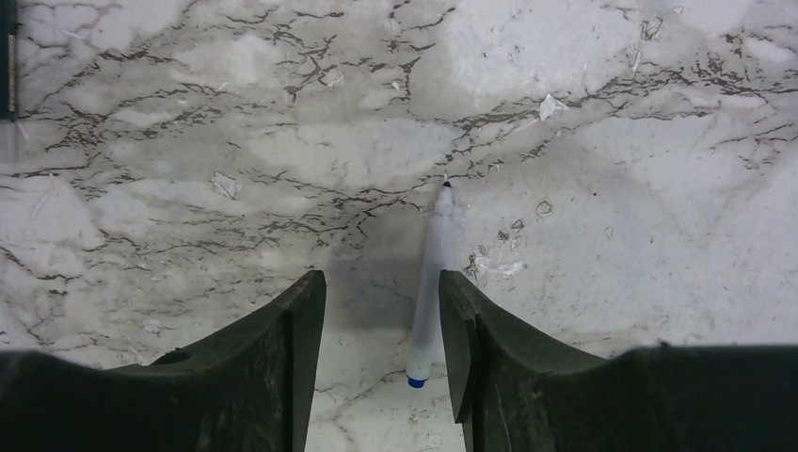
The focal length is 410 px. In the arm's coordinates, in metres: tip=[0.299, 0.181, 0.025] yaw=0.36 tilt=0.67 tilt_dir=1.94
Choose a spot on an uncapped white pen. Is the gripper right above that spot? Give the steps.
Uncapped white pen: at (428, 282)
Going straight down, the gripper lands at: (384, 268)
Offset right in the image: about 0.017 m
Offset up in the image: about -0.005 m
Image right, in the arm's axes = (cos(yaw), sin(yaw)) = (cos(0.36), sin(0.36)) = (0.936, 0.352)
Image up, in the arm's axes = (-sin(yaw), cos(yaw)) = (-0.352, 0.936)
Move = offset right * image right + offset up * image up = 0.017 * (0.936, 0.352) + (-0.005) * (-0.352, 0.936) = (0.018, 0.001) m
Goal = tip + move = (0.299, 0.181) + (0.018, 0.001) = (0.317, 0.182) m
Length of the move = sqrt(0.018^2 + 0.001^2) = 0.018 m
Lined up (within 0.02 m)? 0.018 < 0.02, so yes
